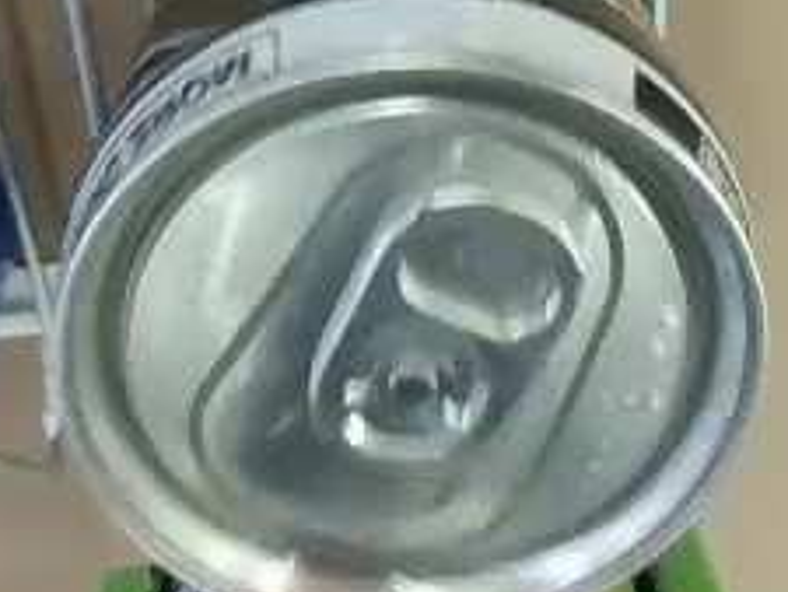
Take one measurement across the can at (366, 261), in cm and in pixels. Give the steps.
True size ≈ 5.3 cm
Endpoints: (70, 441), (675, 75)
Size in pixels = √((675 − 70)² + (441 − 75)²) = 707 px
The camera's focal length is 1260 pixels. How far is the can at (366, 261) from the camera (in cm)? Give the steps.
Depth = focal length × true size ÷ size in pixels = 1260 × 5.3 ÷ 707 = 9.4 cm
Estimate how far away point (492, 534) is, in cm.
9.6
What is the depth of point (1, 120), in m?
0.24
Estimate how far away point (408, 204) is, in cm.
8.7
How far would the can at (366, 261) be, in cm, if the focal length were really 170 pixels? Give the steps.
Depth = focal length × true size ÷ size in pixels = 170 × 5.3 ÷ 707 = 1.3 cm
